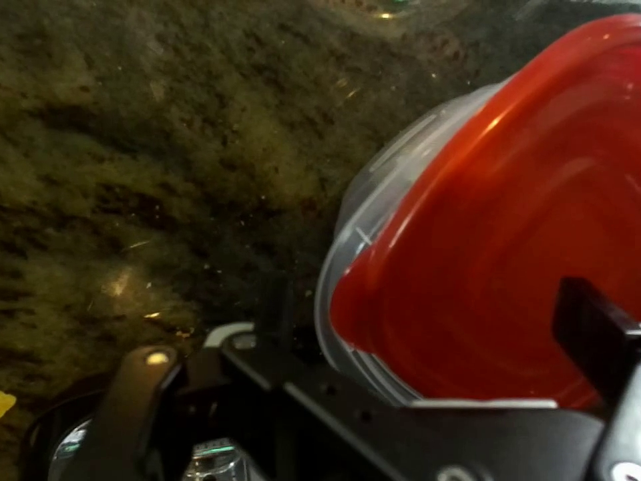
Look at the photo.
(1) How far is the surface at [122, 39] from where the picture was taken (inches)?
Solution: approx. 7.9 in
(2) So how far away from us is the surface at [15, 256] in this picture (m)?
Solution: approx. 0.227 m
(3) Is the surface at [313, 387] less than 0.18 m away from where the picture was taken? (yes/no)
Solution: yes
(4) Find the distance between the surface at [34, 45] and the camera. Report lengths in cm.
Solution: approx. 19.3 cm
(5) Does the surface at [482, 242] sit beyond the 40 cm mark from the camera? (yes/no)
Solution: no
